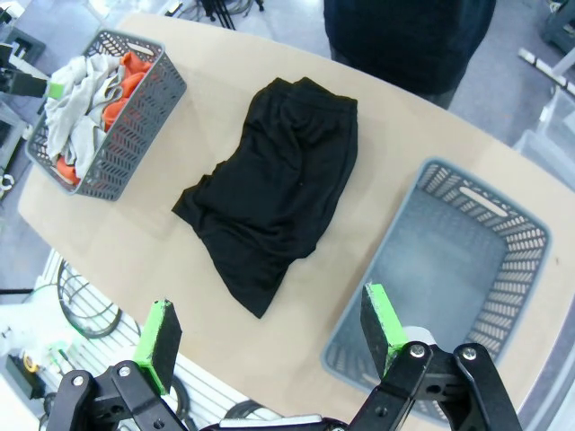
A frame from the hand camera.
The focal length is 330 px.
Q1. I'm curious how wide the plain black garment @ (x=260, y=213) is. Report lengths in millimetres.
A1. 189 mm

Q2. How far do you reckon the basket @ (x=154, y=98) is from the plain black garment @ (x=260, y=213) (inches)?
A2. That's roughly 11.3 in.

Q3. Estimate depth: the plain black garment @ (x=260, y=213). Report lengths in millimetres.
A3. It's roughly 491 mm from the lens.

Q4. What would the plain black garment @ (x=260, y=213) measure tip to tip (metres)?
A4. 0.332 m.

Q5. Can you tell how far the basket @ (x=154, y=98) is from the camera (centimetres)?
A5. The basket @ (x=154, y=98) sits about 52.1 cm away.

